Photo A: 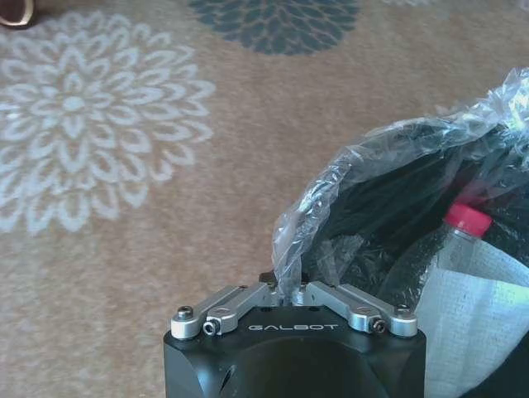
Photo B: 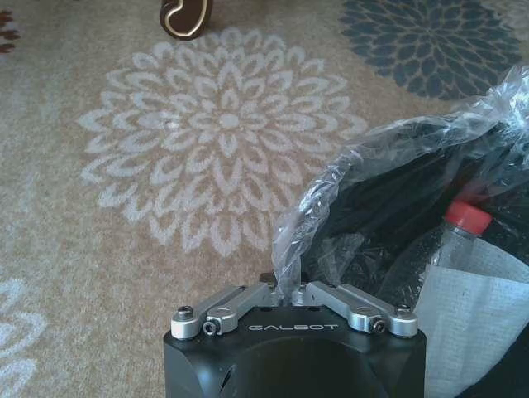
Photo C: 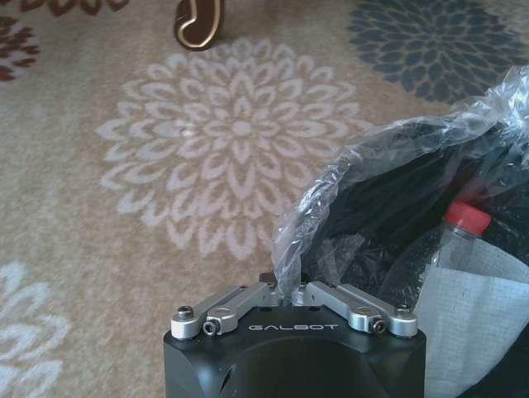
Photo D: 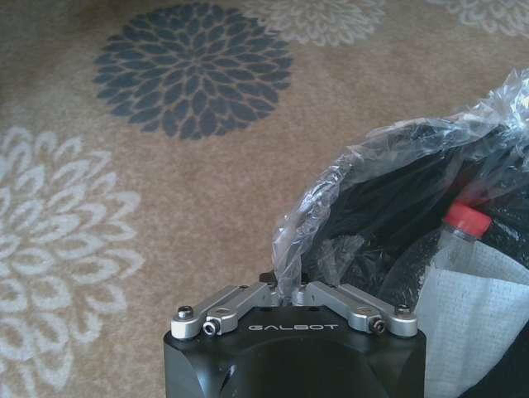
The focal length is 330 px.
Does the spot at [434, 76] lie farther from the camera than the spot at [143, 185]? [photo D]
yes
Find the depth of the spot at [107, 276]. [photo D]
43 centimetres
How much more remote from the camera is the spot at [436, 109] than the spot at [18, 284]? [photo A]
21 centimetres
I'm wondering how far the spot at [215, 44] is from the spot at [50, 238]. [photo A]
44 centimetres
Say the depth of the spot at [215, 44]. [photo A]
62 centimetres
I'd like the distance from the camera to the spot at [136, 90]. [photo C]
56 centimetres
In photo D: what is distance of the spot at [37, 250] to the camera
44 centimetres
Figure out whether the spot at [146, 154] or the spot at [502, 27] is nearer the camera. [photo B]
the spot at [146, 154]
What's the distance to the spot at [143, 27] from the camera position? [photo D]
66 centimetres
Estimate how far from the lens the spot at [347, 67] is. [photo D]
65 centimetres
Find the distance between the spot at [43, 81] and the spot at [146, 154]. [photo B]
23 centimetres
